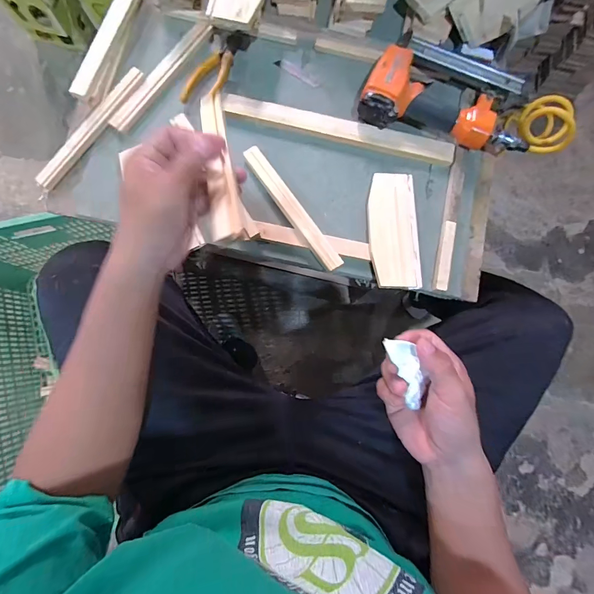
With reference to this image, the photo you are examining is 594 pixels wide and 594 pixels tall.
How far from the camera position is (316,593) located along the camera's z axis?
0.259m

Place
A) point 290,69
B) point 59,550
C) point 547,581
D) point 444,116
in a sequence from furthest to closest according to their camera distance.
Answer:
1. point 547,581
2. point 290,69
3. point 444,116
4. point 59,550

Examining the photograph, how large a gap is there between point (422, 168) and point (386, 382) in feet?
1.232

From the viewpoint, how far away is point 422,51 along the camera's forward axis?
1.838 feet

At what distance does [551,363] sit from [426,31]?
1.862 feet

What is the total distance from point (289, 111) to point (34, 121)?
3.412 feet

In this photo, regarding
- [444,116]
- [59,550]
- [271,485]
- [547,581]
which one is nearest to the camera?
[59,550]

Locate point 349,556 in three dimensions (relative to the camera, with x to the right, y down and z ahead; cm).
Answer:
(4.3, 21.3, 28.3)

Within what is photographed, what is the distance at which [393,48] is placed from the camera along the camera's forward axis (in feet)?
1.692

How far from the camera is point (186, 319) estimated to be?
491mm

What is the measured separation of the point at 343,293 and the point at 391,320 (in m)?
0.170

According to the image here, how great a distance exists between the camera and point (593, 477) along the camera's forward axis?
37.09 inches

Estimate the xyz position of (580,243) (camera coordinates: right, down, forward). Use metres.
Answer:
(0.877, -0.166, 1.064)

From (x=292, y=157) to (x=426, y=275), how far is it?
0.280 metres

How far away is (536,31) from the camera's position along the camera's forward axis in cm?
57.9

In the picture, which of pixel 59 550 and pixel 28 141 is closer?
pixel 59 550

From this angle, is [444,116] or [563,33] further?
[563,33]

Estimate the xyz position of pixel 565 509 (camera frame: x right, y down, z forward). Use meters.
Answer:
(0.736, 0.583, 0.941)

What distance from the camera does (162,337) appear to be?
0.448 meters

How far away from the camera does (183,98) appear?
536 millimetres

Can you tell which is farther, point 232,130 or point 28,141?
point 28,141

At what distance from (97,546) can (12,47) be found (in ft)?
4.589

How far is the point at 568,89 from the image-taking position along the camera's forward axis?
109.0 cm
